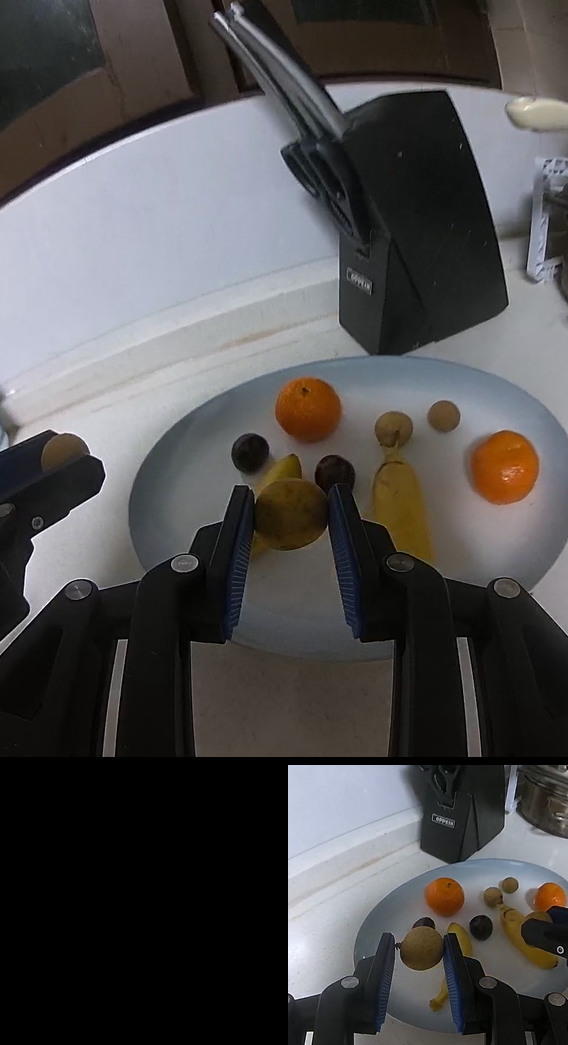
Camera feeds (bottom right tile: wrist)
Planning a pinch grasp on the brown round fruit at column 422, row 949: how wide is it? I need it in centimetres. Roughly 2.2 cm.
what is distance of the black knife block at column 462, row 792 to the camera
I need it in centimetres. Roughly 29.7 cm.
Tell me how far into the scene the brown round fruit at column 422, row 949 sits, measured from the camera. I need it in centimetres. Roughly 10.9 cm.
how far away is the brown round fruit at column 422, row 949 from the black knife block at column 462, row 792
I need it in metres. Roughly 0.252 m.
